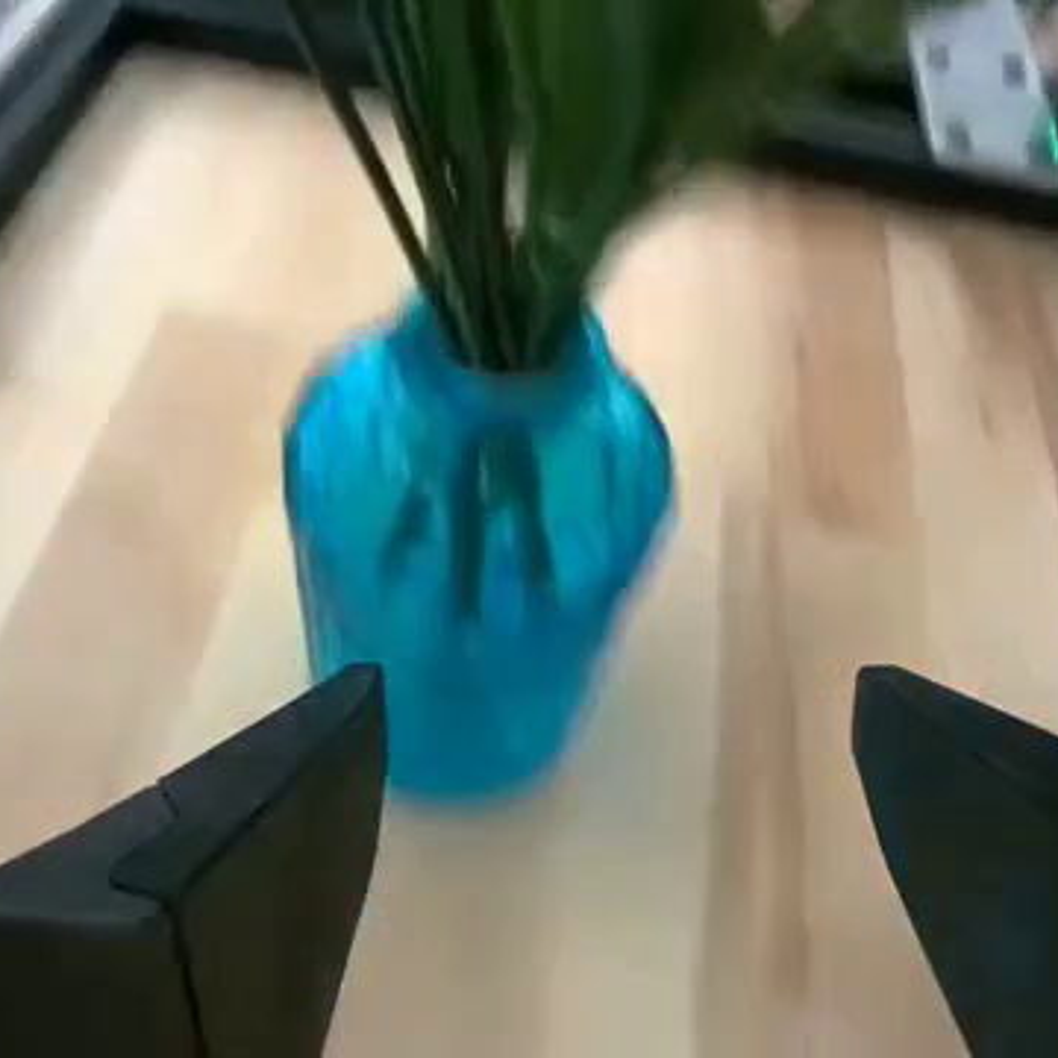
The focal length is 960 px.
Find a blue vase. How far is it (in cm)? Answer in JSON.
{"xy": [477, 483], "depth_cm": 13.5}
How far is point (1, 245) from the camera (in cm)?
27.0
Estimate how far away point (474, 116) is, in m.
0.103
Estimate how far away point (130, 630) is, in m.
0.212
